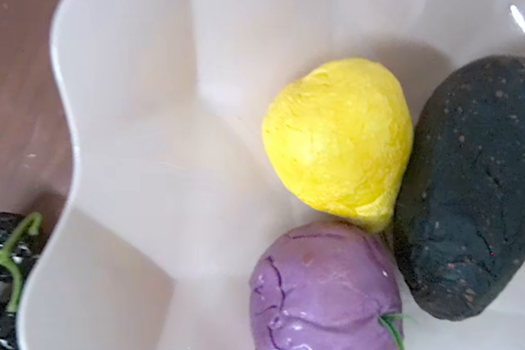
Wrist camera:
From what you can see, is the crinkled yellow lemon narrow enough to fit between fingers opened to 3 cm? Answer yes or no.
No.
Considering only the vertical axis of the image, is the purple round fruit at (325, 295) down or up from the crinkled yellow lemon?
down
